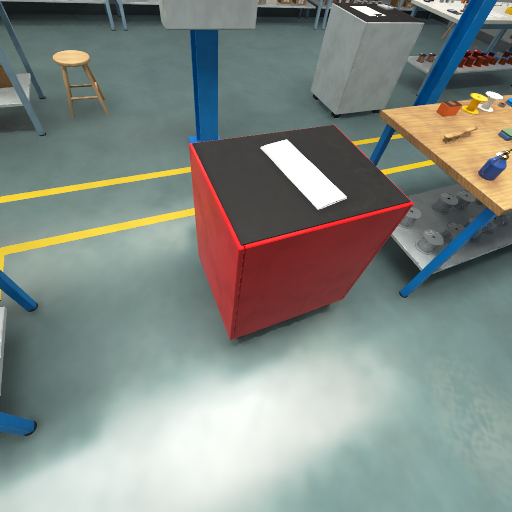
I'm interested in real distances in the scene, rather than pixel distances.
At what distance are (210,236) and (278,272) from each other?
35.5 cm

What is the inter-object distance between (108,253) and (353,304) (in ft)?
5.335

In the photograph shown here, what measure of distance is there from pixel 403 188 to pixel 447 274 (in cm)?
94.4

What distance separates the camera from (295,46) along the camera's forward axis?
15.007 feet

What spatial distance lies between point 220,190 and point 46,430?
1.323 m

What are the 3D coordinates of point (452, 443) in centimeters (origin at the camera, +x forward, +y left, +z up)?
(141.6, -97.9, -93.4)

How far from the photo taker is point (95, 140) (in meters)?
2.555

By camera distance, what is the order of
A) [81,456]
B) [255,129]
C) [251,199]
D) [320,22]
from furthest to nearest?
[320,22] → [255,129] → [81,456] → [251,199]

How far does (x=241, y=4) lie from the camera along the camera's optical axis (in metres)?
1.782

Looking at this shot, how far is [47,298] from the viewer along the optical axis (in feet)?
5.359

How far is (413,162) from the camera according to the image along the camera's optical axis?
114.57 inches

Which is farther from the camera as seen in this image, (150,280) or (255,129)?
(255,129)

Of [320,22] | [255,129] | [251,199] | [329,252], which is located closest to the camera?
[251,199]

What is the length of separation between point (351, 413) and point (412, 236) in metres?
1.146

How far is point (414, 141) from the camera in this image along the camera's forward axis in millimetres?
1500

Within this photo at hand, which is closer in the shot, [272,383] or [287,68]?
[272,383]

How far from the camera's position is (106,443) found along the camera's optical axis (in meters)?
1.266

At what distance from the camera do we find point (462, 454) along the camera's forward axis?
139.2cm

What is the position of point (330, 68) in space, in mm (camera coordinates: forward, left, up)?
(3097, -811, 2042)

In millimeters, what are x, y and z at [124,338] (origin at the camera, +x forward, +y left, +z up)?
(1547, 715, -449)

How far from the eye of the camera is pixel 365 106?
329.0cm

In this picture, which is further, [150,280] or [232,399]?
[150,280]

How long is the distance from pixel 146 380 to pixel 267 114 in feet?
9.476
